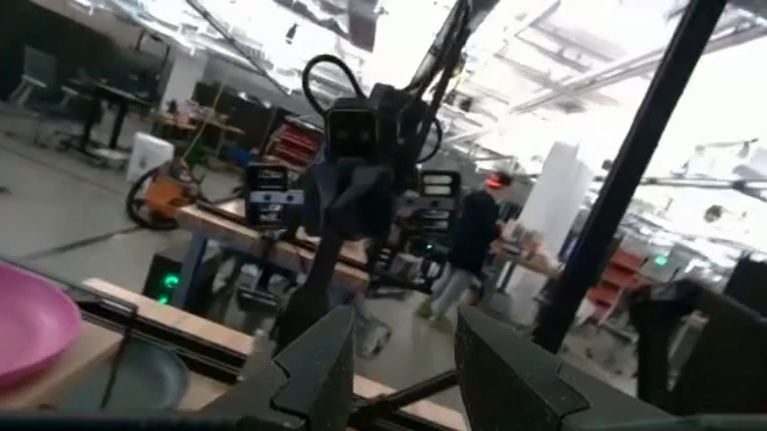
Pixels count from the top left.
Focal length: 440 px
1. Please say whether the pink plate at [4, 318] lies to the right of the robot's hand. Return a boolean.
False
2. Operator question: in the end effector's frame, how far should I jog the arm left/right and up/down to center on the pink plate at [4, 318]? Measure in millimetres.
320 millimetres left; 126 millimetres down.
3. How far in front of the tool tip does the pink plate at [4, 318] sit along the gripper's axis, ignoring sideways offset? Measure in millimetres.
Roughly 229 millimetres.
